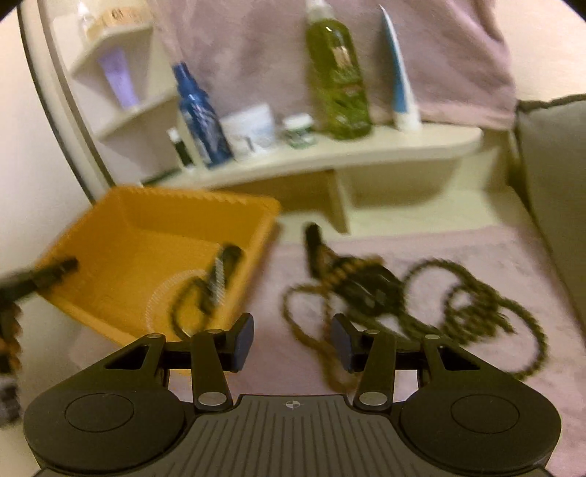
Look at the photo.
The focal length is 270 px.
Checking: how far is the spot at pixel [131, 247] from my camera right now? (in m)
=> approximately 0.358 metres
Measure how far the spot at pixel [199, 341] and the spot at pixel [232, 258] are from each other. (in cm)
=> approximately 19.6 centimetres
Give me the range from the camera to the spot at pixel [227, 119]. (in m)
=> approximately 0.301 metres
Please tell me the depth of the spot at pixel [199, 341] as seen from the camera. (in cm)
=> approximately 8.4 centimetres
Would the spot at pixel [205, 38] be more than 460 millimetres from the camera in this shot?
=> no
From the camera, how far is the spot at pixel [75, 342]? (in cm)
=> approximately 31.2 centimetres
